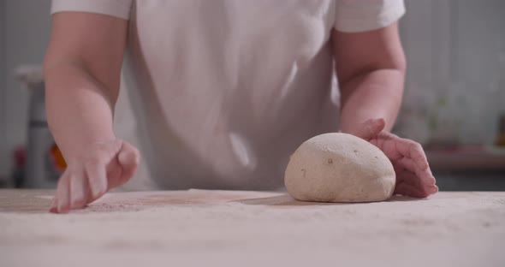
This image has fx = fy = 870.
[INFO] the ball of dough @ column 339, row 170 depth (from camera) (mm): 1480
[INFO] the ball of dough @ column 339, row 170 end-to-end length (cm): 18.5
